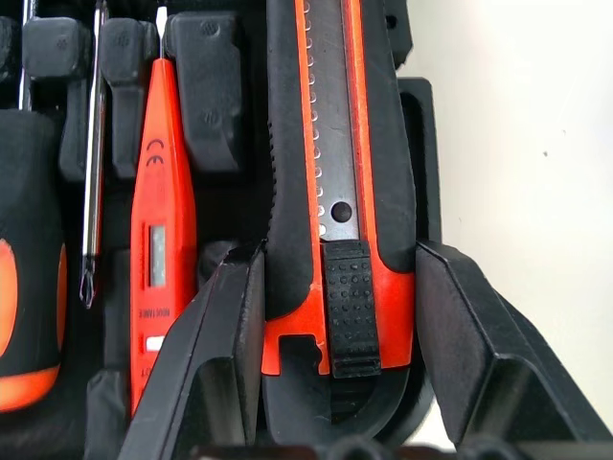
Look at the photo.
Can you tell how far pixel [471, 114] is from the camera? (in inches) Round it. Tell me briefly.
Roughly 5 inches.
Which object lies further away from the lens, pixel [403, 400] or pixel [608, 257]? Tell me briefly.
Pixel [608, 257], it's more distant.
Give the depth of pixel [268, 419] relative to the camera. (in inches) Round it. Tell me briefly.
Pixel [268, 419] sits about 4 inches away.
